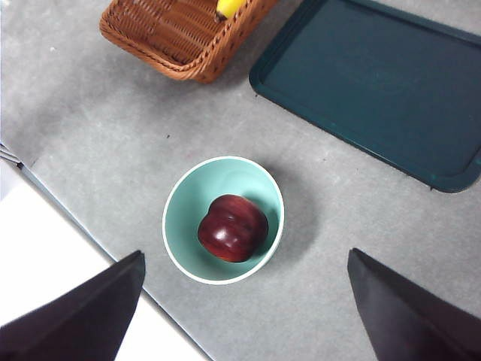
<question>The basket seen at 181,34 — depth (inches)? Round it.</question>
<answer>18</answer>
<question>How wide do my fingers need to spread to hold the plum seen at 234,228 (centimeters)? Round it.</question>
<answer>6</answer>
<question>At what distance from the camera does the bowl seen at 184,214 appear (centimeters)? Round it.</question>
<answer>34</answer>
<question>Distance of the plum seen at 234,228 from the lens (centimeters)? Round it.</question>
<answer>30</answer>
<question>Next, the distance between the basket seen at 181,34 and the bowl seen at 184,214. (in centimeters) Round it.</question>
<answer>27</answer>
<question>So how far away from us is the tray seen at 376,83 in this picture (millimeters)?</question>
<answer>365</answer>
